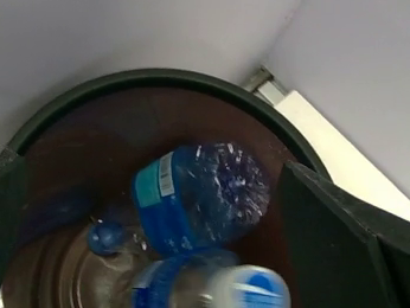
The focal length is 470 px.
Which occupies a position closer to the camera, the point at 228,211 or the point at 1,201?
the point at 1,201

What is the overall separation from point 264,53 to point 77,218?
0.327 metres

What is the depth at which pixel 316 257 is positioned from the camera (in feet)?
0.380

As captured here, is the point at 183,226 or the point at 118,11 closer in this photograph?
the point at 118,11

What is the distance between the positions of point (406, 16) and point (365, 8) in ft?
0.131

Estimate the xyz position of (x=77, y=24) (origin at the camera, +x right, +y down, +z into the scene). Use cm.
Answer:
(-6.6, -6.7, 23.3)

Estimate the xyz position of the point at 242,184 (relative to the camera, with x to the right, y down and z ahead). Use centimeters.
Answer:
(2.3, 1.9, 30.2)

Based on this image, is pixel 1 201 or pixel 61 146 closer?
pixel 1 201

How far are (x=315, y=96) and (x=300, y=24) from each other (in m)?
0.094

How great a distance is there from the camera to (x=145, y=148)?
0.310 m

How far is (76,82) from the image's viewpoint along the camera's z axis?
276mm

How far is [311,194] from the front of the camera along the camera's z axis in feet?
0.395

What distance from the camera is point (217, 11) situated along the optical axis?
0.352 metres

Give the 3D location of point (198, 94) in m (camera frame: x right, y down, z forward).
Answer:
(-0.004, -0.035, 0.268)

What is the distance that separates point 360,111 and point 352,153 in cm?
6.0

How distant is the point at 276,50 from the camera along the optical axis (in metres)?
0.558

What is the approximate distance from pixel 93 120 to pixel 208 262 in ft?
0.352

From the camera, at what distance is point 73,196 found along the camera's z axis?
30.8 centimetres

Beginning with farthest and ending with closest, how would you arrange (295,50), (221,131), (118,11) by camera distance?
(295,50), (221,131), (118,11)

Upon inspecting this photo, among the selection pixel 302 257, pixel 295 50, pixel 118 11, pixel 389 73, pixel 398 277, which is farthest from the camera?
pixel 295 50

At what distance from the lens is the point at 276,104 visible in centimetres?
56.6

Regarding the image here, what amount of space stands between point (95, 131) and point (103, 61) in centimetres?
4.5

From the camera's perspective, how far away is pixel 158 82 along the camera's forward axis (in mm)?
255
